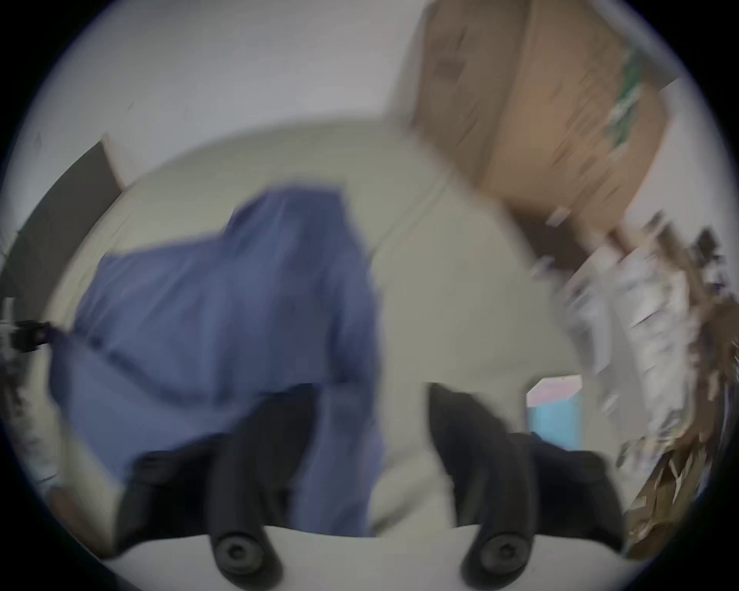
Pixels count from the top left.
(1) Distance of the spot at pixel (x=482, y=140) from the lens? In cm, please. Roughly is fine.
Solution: Estimated at 29 cm.
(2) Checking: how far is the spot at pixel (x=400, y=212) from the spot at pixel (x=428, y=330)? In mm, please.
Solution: 174 mm or so.
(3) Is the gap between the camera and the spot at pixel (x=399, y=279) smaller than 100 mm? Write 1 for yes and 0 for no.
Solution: 0
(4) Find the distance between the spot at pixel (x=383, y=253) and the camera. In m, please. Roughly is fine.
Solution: Around 0.25 m.
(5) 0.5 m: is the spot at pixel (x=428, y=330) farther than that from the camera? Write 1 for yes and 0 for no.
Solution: 0
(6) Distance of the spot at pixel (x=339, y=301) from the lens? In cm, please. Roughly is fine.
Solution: 23 cm.
